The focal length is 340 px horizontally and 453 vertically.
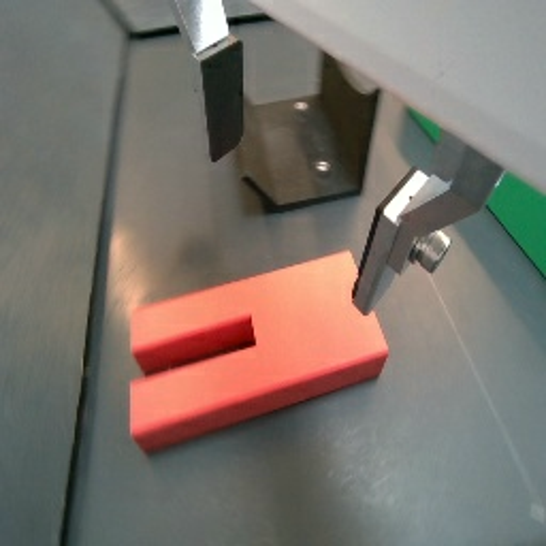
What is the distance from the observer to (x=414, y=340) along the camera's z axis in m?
0.23

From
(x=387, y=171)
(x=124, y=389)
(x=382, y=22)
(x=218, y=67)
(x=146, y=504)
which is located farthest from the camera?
(x=387, y=171)

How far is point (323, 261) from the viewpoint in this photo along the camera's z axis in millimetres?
230

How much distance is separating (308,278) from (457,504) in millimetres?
127

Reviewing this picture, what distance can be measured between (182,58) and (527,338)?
0.42m

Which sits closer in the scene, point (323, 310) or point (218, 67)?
point (218, 67)

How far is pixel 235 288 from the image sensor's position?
0.22 m

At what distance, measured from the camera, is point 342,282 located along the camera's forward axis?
0.726ft

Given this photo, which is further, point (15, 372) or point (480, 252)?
point (480, 252)

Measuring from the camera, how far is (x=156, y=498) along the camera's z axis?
7.29 inches

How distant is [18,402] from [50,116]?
197mm

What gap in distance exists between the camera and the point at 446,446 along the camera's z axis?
19.3cm

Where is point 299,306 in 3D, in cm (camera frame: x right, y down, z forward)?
(2.1, 1.5, 21.3)

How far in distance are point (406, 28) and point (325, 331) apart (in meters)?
0.15

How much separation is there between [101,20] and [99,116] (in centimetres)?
16.0

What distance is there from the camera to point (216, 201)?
0.974 feet

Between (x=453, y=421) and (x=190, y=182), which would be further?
(x=190, y=182)

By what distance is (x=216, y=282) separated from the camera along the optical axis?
0.837ft

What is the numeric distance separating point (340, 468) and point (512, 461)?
9.8cm

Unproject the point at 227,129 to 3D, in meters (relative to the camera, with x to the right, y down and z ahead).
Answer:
(-0.020, -0.055, 0.167)

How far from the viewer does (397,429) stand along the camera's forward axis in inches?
7.82

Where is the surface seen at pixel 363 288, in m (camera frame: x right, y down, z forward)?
(0.038, 0.004, 0.131)

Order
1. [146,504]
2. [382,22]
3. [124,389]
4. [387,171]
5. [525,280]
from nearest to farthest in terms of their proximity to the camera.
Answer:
[382,22]
[146,504]
[124,389]
[525,280]
[387,171]
